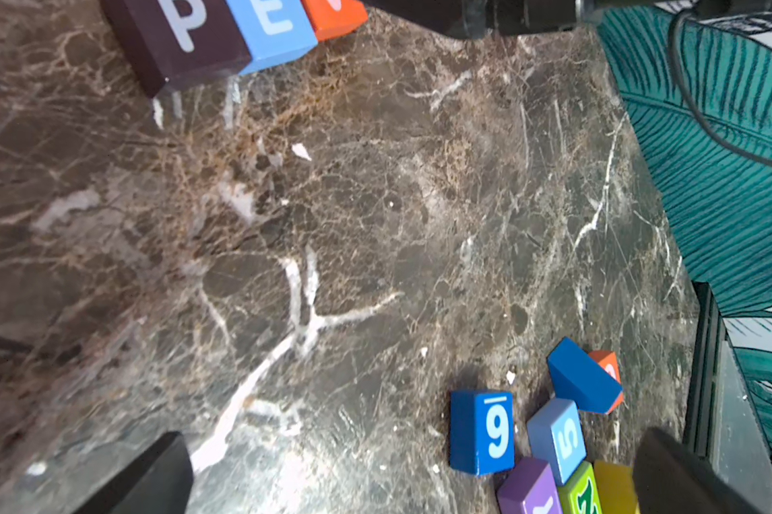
- How far forward must the end effector still travel before its fingertips draw even with the blue cube @ (581, 381)? Answer in millimeters. No need to be exact. Just the number.
= 125
- Does the blue cube @ (581, 381) appear on the left or right relative to the tool tip?
= right
